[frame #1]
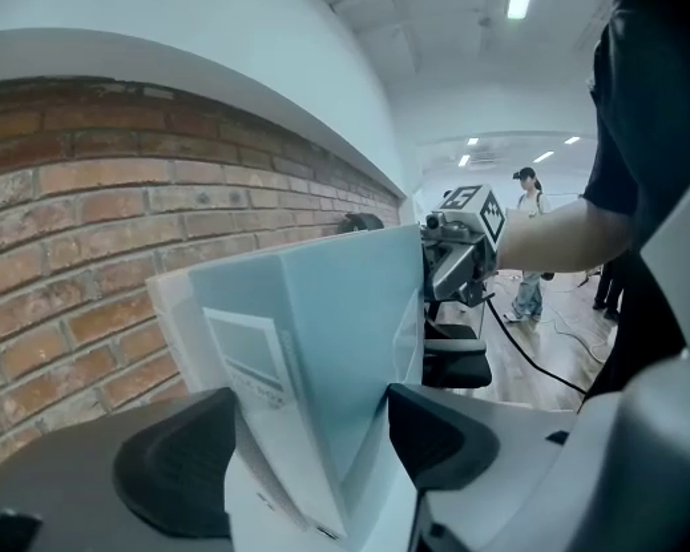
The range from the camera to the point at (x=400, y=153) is 242 cm.
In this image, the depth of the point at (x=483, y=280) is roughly 26 cm.
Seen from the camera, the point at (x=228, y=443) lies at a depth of 6 cm.
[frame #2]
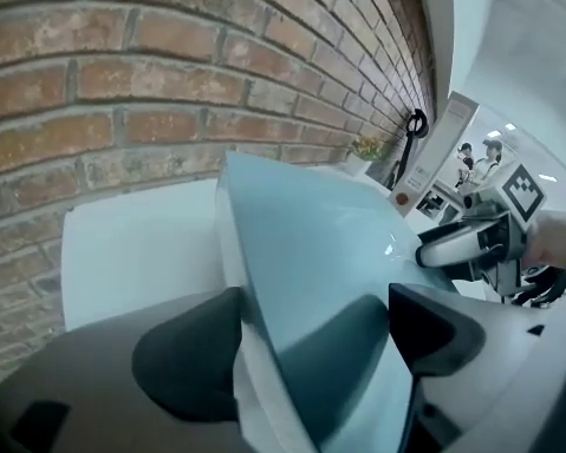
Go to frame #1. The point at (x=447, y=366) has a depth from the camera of 73 cm.
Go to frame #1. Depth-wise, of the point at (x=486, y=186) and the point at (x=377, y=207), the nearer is the point at (x=486, y=186).
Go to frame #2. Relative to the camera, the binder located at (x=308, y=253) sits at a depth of 10 cm.
